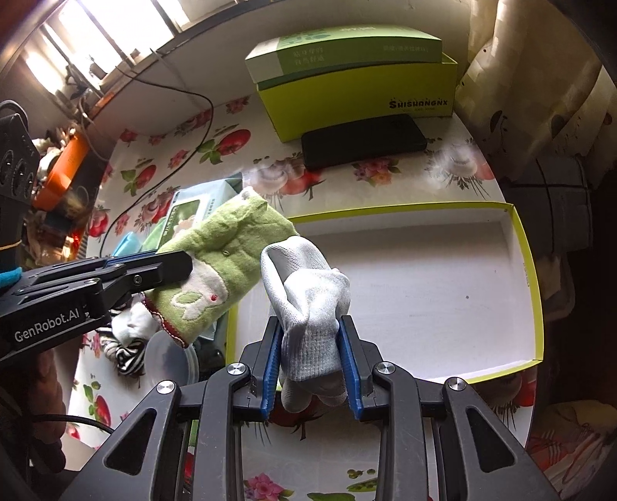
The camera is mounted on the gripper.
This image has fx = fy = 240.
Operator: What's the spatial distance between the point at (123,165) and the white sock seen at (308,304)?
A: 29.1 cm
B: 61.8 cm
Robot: B
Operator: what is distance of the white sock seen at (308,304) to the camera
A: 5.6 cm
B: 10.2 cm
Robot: B
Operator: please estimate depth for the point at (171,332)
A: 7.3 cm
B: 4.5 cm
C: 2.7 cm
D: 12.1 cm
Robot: D
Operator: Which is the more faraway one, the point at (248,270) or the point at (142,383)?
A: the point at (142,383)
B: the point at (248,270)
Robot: A
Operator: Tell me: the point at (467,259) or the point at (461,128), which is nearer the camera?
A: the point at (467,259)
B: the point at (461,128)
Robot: A
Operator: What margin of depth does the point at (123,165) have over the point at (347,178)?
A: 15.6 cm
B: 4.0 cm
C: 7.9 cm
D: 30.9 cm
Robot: A
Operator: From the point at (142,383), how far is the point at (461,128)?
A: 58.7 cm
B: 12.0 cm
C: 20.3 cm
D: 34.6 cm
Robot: A
